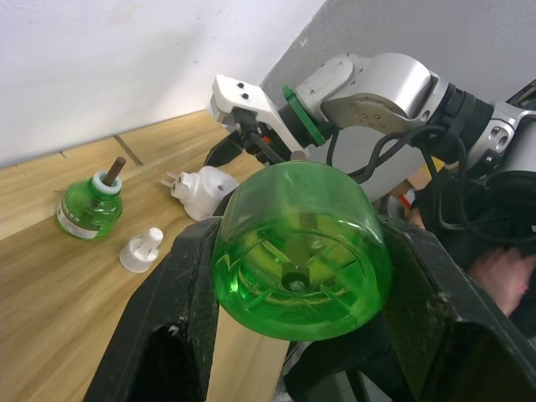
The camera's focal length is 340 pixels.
### If you had to point to where the green liquid bottle @ column 90, row 209 is, would you point right or left of centre?
left

### If I push the small white cap @ column 138, row 255 from its left side, will it move away from the centre or toward the centre of the photo?
toward the centre

